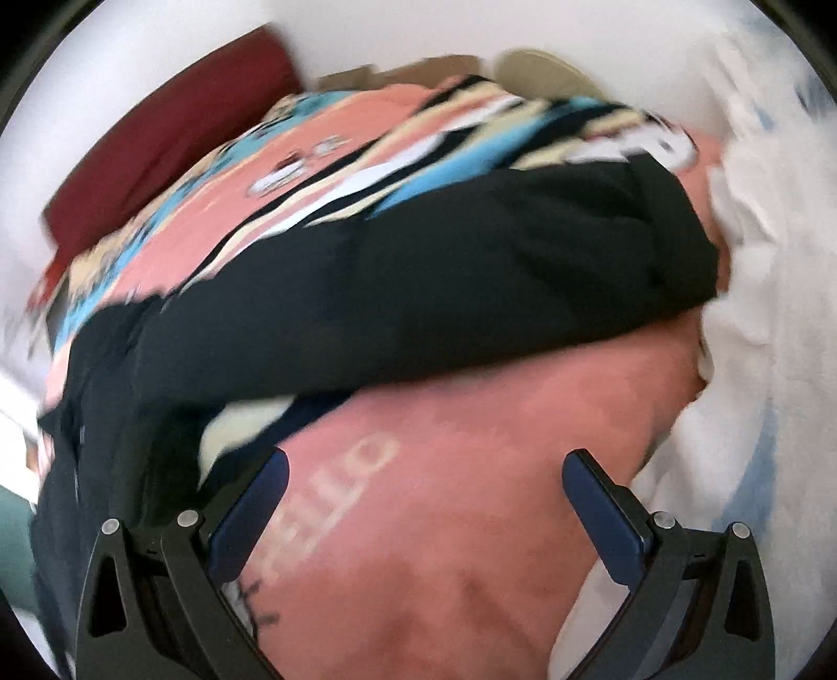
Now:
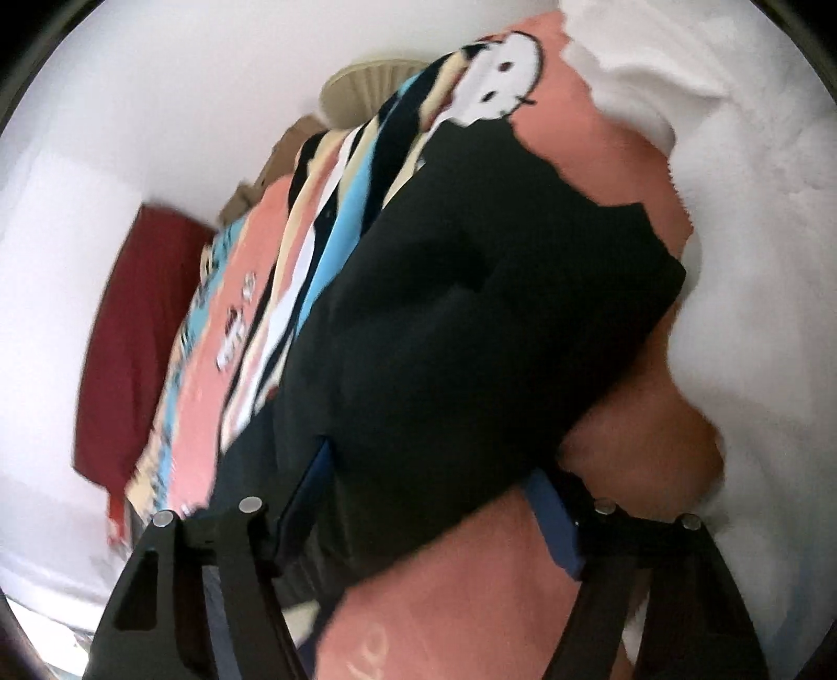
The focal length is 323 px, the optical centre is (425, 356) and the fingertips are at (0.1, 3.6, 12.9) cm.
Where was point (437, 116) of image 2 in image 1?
[597, 137]
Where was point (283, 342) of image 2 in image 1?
[362, 194]
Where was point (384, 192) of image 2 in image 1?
[522, 153]
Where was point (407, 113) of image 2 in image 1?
[577, 119]
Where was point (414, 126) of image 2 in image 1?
[573, 129]
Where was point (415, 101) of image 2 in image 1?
[586, 116]
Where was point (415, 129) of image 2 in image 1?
[571, 131]
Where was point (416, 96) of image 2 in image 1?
[590, 114]
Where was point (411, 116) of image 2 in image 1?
[577, 123]
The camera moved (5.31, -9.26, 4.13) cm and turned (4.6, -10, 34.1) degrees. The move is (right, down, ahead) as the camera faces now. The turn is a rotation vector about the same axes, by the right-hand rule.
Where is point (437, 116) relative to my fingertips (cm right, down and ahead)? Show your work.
Match in image 1: (597, 137)
Lens distortion: too large to triangulate
Depth by eye ≈ 19.1 cm
Right of the camera ≈ 0.9 cm
Down from the camera ≈ -17.9 cm
From the fingertips = (right, down, depth) - fingertips = (0.9, -17.9, 19.1) - (0.1, 3.6, 12.9) = (0.8, -21.5, 6.2) cm
Would closing now pinch that exact spot? no
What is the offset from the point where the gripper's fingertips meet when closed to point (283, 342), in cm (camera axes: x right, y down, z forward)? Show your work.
Match in image 1: (362, 194)
Lens distortion: too large to triangulate
Depth by eye ≈ 33.6 cm
Right of the camera ≈ -16.0 cm
Down from the camera ≈ -1.6 cm
From the fingertips = (right, down, depth) - fingertips = (-16.0, -1.6, 33.6) - (0.1, 3.6, 12.9) = (-16.1, -5.2, 20.7) cm
Would closing now pinch that exact spot? no
